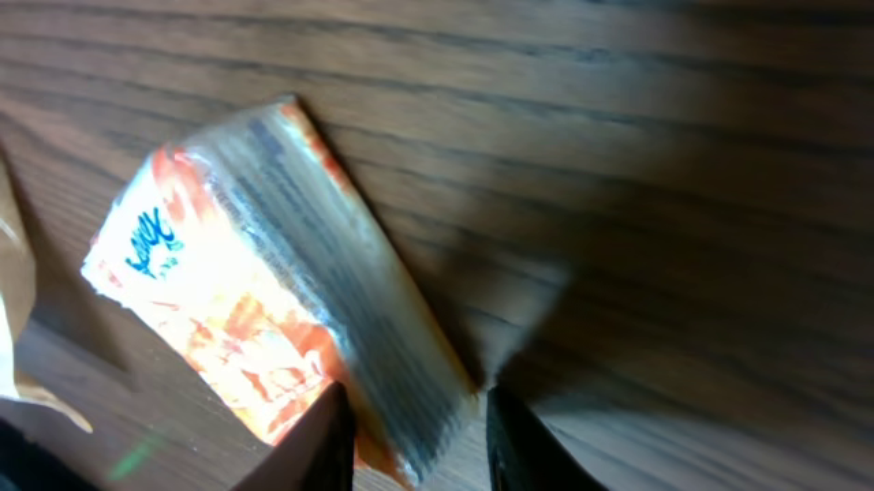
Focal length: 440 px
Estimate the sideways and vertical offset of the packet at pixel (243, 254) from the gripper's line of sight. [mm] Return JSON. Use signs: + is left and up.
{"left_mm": 30, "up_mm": 41}
